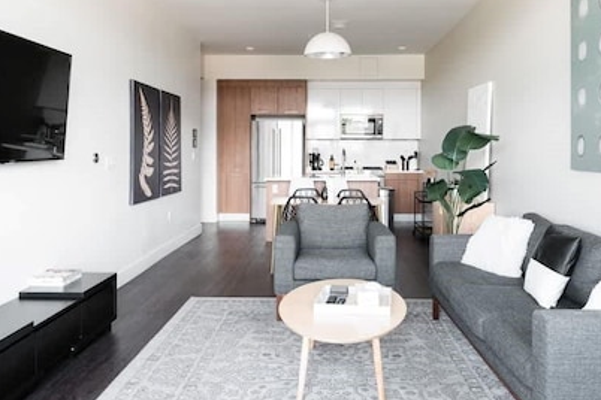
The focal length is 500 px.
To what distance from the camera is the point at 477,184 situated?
14.7ft

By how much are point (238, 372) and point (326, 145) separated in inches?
262

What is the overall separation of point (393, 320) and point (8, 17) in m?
2.98

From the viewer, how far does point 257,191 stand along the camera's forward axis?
920cm

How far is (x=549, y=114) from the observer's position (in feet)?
12.4

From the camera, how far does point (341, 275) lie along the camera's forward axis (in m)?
3.84

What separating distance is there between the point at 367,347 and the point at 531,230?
4.62ft

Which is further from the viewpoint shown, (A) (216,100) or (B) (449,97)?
(A) (216,100)

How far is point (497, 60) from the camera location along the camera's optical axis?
16.2ft

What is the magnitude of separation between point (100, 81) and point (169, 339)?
234 centimetres

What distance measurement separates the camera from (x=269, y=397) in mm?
2780

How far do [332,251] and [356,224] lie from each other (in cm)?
40

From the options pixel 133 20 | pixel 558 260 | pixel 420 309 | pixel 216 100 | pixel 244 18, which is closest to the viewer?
pixel 558 260

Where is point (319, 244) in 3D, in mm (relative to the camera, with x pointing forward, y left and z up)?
(4480, -171, -380)

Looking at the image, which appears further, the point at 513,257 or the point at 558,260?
the point at 513,257

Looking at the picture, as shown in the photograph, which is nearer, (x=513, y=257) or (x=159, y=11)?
(x=513, y=257)

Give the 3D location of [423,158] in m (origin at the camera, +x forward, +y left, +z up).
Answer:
(8.90, -2.21, 0.74)

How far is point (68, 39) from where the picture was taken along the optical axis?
386 centimetres

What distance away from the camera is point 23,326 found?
2.77 m

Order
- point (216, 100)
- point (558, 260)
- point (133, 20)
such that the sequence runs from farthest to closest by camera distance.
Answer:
point (216, 100) → point (133, 20) → point (558, 260)

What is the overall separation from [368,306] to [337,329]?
0.27 m

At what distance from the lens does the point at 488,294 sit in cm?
303

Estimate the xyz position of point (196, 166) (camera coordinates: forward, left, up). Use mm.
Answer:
(7696, 1565, 523)
